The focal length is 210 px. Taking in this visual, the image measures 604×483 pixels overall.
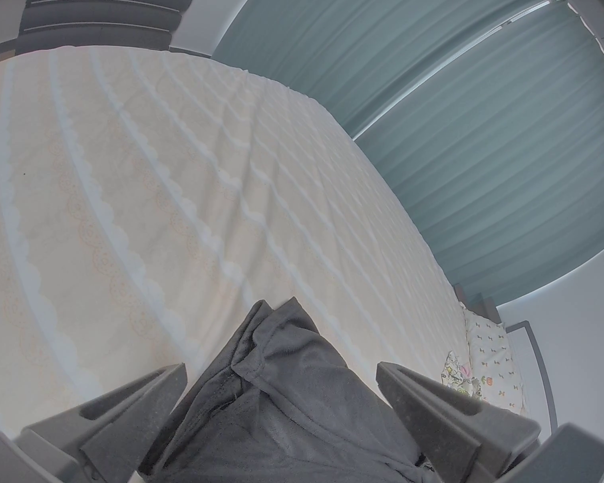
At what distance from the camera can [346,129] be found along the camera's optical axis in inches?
55.76

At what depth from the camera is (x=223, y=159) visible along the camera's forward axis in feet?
0.896

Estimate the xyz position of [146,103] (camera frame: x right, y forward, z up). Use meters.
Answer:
(-0.221, 0.228, 0.214)

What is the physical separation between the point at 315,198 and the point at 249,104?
0.291 metres

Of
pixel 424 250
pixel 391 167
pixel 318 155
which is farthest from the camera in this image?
pixel 391 167

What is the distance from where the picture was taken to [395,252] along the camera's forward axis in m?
0.595

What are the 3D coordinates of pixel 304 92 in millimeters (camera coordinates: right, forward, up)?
(40, 1414, 1137)

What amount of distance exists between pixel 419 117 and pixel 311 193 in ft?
4.356

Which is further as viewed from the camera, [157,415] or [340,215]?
[340,215]

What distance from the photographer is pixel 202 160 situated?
24.6 cm

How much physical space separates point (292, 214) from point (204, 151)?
0.512 ft

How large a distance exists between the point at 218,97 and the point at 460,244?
1742 mm

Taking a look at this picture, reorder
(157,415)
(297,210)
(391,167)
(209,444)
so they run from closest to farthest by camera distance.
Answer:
(157,415) < (209,444) < (297,210) < (391,167)

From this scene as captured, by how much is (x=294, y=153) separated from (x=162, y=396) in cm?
46.8

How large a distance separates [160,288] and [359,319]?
0.275 m

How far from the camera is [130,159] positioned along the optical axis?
0.565ft

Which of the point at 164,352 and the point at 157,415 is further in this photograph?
the point at 164,352

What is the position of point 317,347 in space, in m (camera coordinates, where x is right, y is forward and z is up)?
(0.019, 0.209, -0.114)

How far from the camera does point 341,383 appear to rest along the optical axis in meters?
0.206

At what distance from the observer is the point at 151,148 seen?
19.8 centimetres

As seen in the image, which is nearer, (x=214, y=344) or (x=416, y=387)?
(x=416, y=387)

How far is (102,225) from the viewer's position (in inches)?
4.96

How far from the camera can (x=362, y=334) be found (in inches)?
11.58
